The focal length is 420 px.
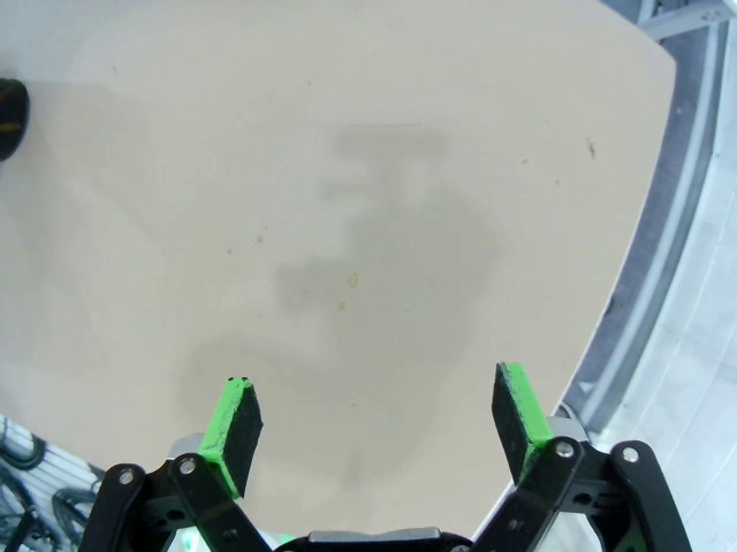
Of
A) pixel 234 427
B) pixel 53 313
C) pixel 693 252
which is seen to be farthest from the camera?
pixel 693 252

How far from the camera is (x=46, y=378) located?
32.3 cm

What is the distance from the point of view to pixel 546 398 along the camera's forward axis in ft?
1.222

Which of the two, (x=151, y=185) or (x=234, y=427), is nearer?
(x=234, y=427)

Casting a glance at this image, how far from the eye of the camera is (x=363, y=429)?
0.361 meters

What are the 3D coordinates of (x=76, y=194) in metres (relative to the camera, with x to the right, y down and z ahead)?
(-0.248, -0.076, 0.288)

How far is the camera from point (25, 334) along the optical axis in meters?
0.311

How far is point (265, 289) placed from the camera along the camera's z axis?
0.322 m

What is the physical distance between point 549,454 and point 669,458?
48.83 inches

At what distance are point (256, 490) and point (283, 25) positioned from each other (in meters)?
0.417

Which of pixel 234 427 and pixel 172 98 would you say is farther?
pixel 172 98

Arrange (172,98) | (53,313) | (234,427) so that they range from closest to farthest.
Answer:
(234,427), (172,98), (53,313)

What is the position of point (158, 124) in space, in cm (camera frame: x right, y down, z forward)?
(-16.5, -12.5, 28.2)

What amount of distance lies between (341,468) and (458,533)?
0.172 m

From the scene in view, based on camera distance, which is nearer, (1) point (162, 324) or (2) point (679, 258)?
(1) point (162, 324)

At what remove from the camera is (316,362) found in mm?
341

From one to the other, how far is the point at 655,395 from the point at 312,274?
124.9cm

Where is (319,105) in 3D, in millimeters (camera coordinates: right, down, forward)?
(-37, -134, 291)

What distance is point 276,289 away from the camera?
0.323 metres

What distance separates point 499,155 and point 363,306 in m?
0.163

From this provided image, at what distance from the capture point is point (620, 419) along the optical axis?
3.842 feet

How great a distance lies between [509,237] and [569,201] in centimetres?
6.5

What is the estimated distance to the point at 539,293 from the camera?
34.4 centimetres
